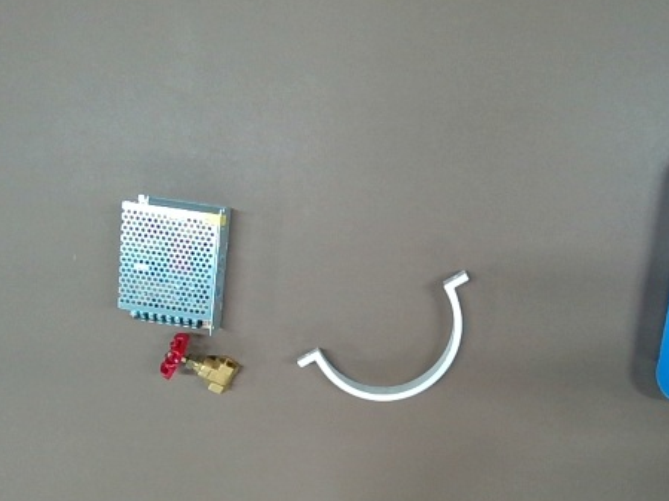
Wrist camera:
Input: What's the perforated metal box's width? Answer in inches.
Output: 4.1 in.
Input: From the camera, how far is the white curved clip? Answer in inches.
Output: 24.4 in.
